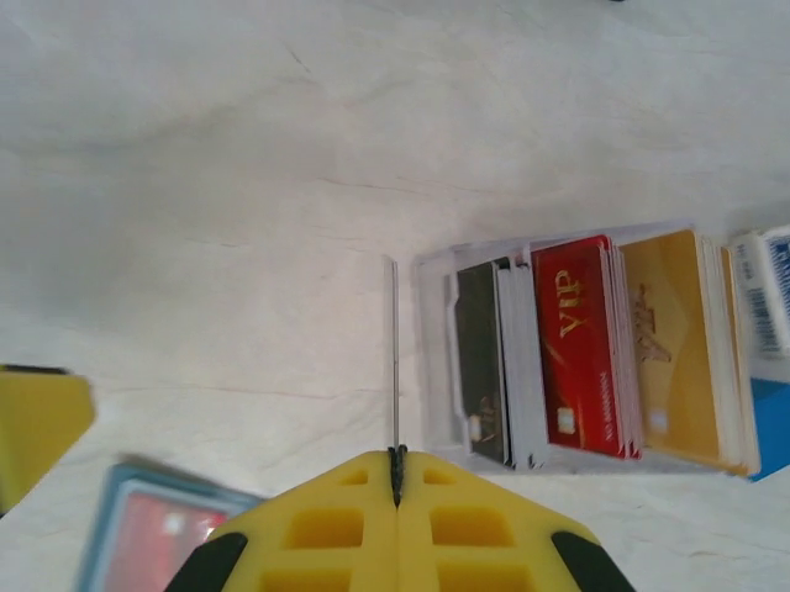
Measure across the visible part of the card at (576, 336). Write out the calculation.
True size ~ 8.8 cm
Endpoints: (570, 243), (584, 449)
Size in pixels = sqrt((584 - 570)**2 + (449 - 243)**2) = 206 px
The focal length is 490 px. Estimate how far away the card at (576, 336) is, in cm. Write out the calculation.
Depth = focal length * true size / size in pixels = 490 * 8.8 / 206 = 20.9 cm
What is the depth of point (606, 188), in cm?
26.4
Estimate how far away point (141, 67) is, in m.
0.283
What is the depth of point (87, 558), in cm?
26.1
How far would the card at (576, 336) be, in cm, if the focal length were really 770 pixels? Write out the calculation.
Depth = focal length * true size / size in pixels = 770 * 8.8 / 206 = 32.9 cm
